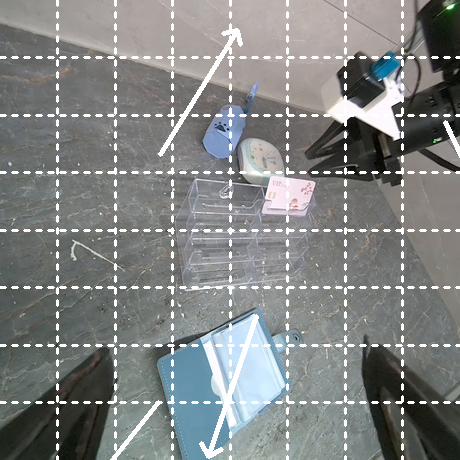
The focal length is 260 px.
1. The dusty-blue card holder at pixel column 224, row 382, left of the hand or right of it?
Left
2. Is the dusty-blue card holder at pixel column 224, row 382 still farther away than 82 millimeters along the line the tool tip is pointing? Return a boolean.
True
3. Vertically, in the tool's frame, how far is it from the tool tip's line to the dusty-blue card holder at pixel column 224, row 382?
213 millimeters down
